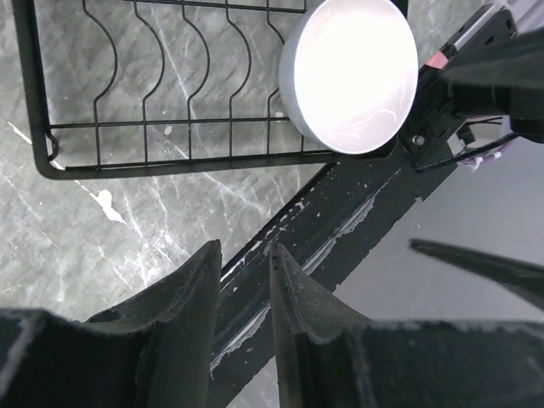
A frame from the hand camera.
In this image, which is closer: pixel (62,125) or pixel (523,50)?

pixel (523,50)

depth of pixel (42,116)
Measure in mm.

around 242mm

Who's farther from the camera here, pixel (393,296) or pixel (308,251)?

pixel (393,296)

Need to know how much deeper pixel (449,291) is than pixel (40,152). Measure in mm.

around 279mm

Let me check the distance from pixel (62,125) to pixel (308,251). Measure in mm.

around 263mm

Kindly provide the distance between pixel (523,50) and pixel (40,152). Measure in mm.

around 260mm

